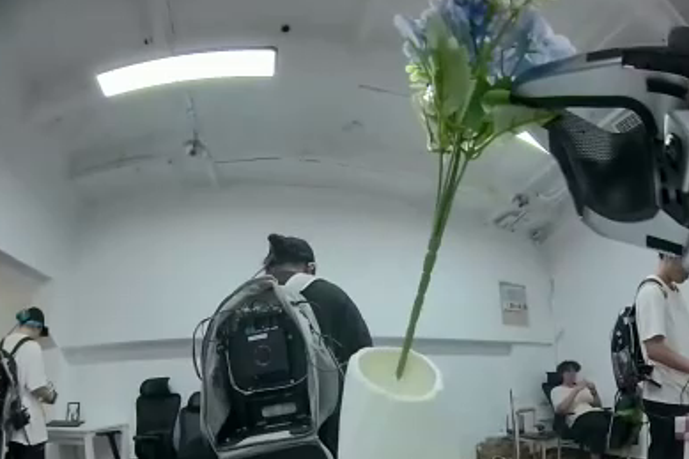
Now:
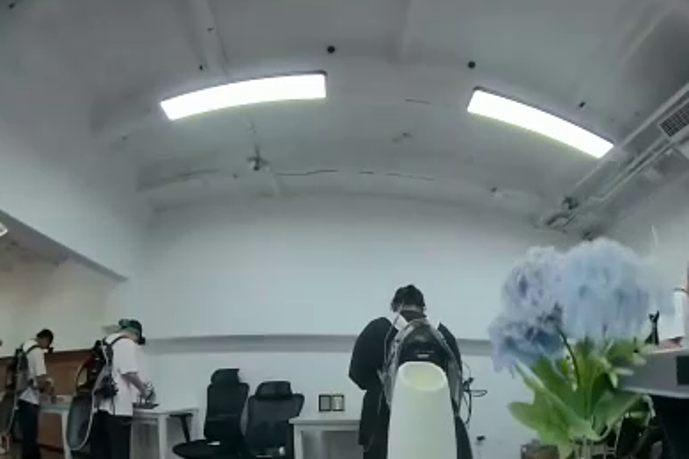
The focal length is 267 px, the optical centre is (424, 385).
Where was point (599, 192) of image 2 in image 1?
[549, 190]
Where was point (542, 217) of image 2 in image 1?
[492, 214]
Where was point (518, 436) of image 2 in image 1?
[473, 435]
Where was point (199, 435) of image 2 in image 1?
[129, 454]
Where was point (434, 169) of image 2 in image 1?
[383, 161]
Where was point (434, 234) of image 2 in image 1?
[381, 229]
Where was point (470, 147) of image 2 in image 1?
[421, 140]
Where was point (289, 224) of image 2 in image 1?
[225, 215]
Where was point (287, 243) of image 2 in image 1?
[223, 236]
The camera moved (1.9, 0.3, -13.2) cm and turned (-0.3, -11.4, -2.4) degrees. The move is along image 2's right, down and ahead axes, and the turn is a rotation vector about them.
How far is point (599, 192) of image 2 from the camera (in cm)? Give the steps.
Match in image 1: (549, 190)
Lens distortion: too large to triangulate
Estimated depth: about 221.7 cm
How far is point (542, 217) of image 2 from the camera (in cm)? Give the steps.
Match in image 1: (492, 214)
Lens distortion: too large to triangulate
Estimated depth: about 272.9 cm
